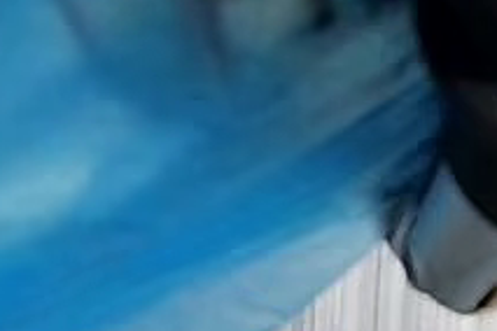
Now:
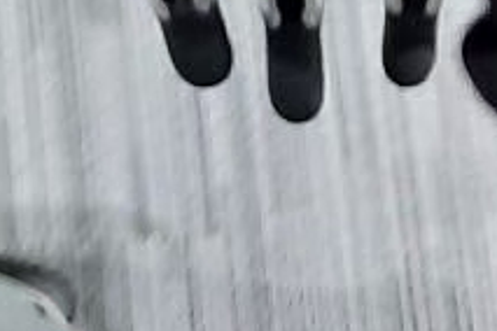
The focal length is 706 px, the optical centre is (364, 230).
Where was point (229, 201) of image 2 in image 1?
out of view
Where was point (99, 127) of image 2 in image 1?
out of view
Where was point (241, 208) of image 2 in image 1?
out of view
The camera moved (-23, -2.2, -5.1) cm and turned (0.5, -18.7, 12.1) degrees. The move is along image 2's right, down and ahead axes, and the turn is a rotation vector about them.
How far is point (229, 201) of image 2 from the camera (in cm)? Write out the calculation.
In image 1: out of view, so can't triangulate
Estimated depth ~ 55.0 cm
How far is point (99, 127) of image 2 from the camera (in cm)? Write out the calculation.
In image 1: out of view, so can't triangulate
Estimated depth ~ 52.5 cm
